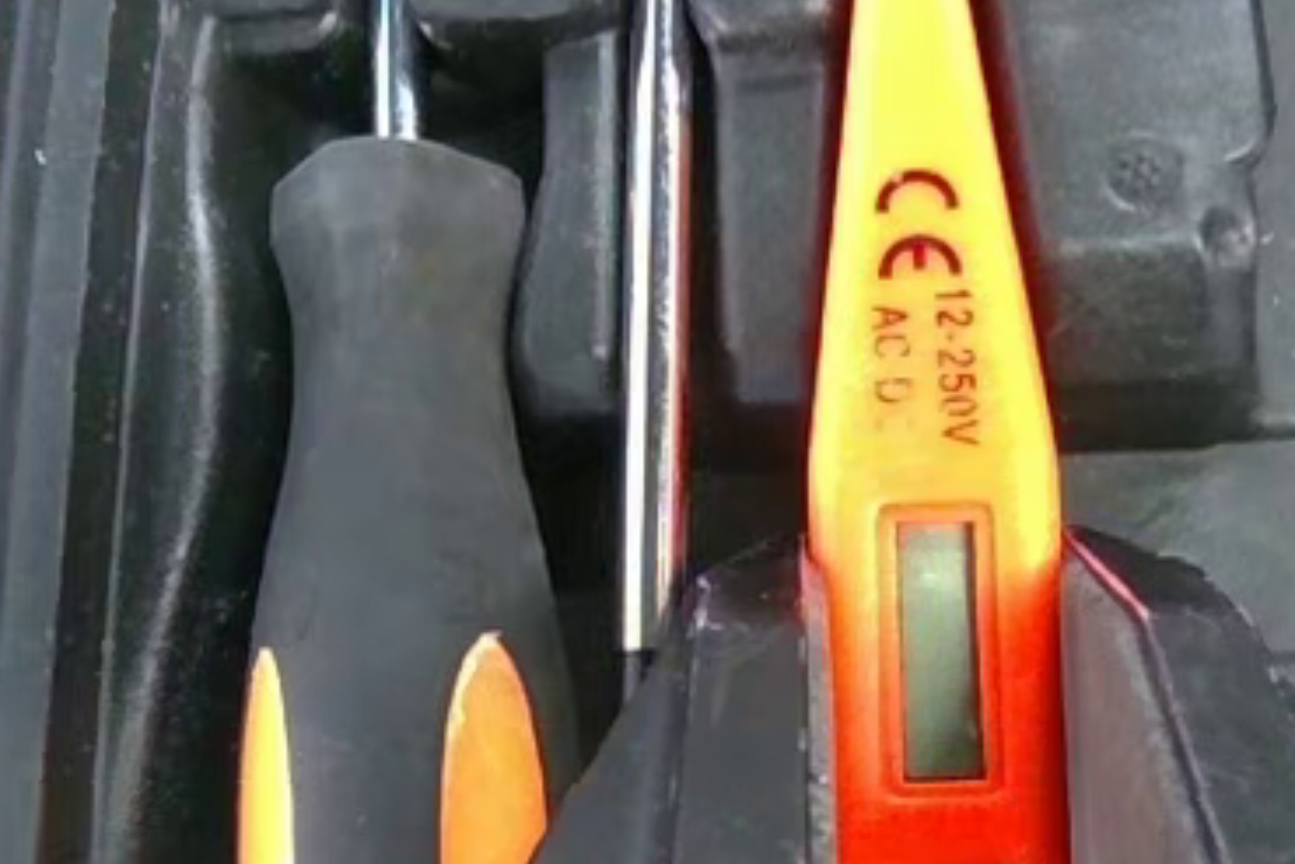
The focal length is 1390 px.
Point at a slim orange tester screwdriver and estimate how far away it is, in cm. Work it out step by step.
Location: (904, 334)
Endpoints: (805, 551), (1060, 539)
Apparent span = √((1060 − 805)² + (551 − 539)²) = 255 px
Physical span ≈ 1.7 cm
Depth = focal length × physical span ÷ apparent span = 1390 × 1.7 ÷ 255 = 9.3 cm
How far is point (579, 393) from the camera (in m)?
0.102
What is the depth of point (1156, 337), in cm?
9.8
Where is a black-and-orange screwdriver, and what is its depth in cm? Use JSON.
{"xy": [386, 823], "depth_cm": 9.1}
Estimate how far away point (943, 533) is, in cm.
9.0
